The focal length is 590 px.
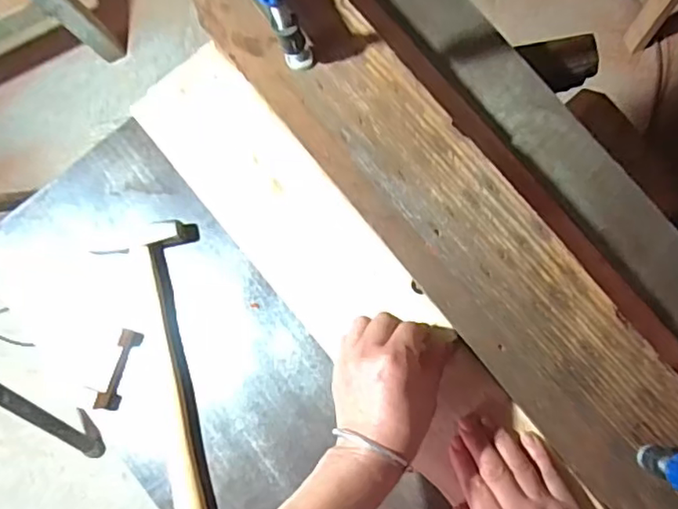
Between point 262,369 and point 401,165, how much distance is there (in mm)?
229

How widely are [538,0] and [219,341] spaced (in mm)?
1210

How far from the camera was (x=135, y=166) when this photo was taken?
65.1 cm

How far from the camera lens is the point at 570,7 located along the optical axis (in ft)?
4.509

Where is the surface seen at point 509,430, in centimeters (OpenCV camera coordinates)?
(14.7, 15.2, 48.5)

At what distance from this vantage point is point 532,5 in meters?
1.414

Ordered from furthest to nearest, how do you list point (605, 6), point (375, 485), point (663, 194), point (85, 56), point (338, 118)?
point (85, 56) → point (605, 6) → point (663, 194) → point (338, 118) → point (375, 485)

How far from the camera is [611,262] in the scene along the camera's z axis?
0.514m

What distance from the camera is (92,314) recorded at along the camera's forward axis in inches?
23.93

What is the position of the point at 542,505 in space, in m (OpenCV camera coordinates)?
(0.164, 0.204, 0.442)

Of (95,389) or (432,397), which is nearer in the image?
(432,397)

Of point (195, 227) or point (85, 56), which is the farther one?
point (85, 56)

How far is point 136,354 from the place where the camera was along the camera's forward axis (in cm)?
60.1

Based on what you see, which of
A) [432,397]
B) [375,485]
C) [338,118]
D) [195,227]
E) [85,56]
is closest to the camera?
[375,485]

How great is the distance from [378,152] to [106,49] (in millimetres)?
1226

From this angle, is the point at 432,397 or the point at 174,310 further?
the point at 174,310

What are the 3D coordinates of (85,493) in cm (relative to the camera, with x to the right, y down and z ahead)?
(-53.1, 52.0, 135.1)

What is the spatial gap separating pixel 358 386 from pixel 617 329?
0.216 m

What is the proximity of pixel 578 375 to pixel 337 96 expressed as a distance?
0.319 metres

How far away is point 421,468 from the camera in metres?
0.515

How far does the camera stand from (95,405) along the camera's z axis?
1.920ft

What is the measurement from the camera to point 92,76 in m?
1.588
